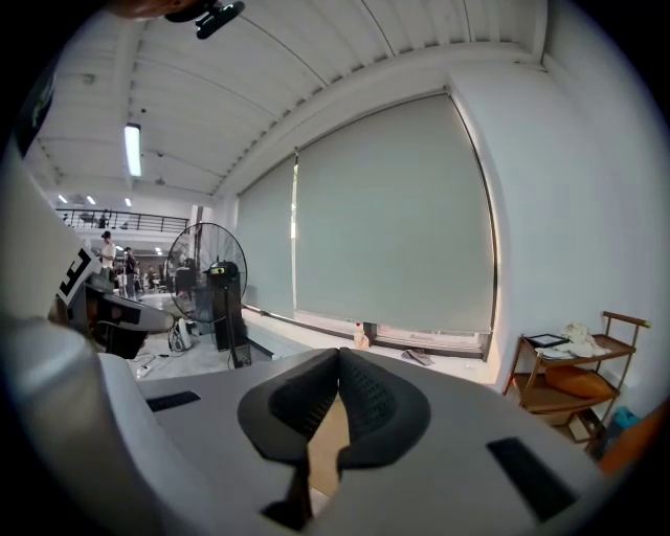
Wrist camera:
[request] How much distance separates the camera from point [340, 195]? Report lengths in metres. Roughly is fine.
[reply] approximately 1.5 m
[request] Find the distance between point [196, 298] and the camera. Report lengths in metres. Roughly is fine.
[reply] approximately 2.4 m
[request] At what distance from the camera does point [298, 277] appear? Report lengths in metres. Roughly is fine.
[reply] approximately 1.9 m
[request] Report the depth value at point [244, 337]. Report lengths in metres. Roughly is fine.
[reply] approximately 2.3 m
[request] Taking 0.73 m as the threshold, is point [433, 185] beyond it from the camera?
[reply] yes
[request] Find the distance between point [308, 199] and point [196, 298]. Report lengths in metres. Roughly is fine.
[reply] approximately 2.8 m
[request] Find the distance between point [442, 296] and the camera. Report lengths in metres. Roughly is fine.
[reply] approximately 1.0 m
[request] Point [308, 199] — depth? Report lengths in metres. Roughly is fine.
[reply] approximately 1.8 m
